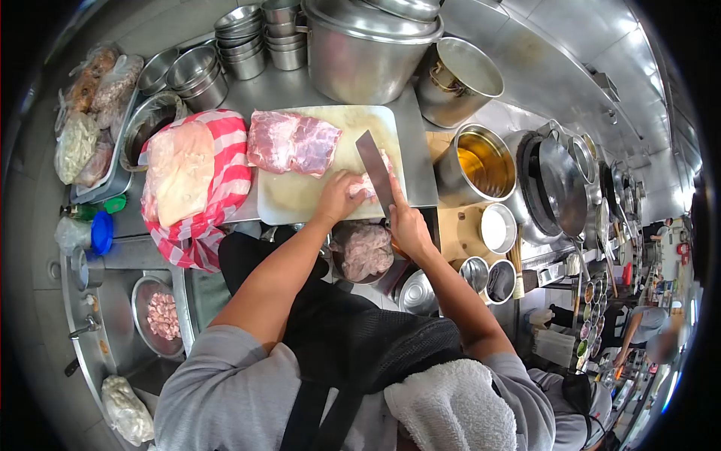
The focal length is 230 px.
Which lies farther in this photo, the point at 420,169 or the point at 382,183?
the point at 420,169

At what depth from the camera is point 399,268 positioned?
1.186m

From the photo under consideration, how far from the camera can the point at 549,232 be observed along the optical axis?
77.2 cm

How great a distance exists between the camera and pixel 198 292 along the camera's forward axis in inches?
24.77

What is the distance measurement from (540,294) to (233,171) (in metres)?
2.181

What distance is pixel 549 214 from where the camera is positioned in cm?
73.1

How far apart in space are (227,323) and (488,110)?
4.099 feet

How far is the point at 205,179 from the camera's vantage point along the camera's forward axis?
480 mm

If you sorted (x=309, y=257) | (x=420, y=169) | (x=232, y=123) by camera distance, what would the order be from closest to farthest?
(x=309, y=257)
(x=232, y=123)
(x=420, y=169)

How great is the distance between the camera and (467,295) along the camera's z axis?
1.220 ft

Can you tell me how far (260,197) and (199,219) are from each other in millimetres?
179

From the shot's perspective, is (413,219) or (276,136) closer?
(413,219)

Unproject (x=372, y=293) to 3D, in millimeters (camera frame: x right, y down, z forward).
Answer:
(102, 411, 1441)

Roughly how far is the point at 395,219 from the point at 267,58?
72.4 cm

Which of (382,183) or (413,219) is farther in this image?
(382,183)

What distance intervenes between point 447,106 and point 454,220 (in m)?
0.391

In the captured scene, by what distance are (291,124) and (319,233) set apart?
12.37 inches

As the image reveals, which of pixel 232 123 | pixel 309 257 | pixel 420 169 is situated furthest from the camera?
pixel 420 169

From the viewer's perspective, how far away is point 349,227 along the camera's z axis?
982 millimetres

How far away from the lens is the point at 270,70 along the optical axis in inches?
26.33

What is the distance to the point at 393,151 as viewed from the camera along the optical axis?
627mm

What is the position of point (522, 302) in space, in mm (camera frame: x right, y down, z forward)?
(1278, 562, 1372)

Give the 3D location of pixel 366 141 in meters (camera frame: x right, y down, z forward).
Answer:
(0.025, -0.199, 0.505)
